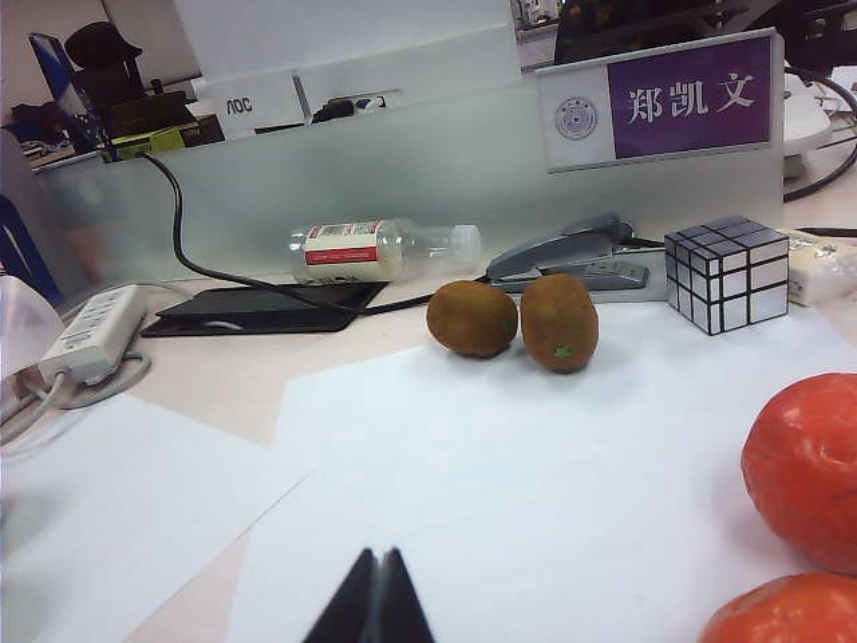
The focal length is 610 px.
Looking at a transparency of this image from its reverse side, is the stapler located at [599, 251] to the left or right? -> left
If the stapler were pushed to the left in the image, would it end up nearer the photo's centre? -> yes
